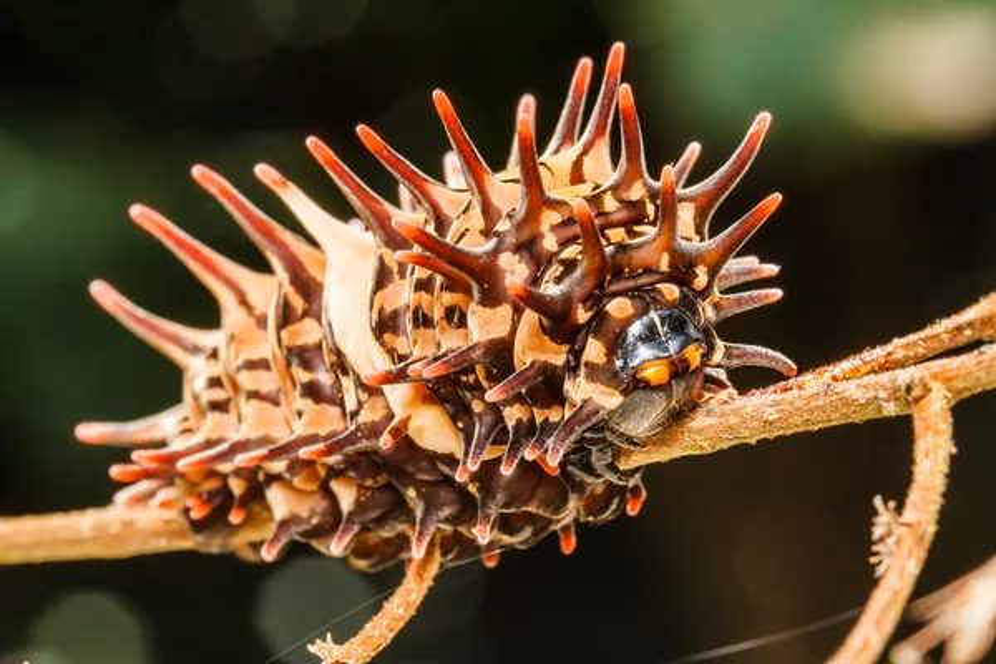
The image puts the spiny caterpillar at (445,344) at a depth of 10.1 cm.
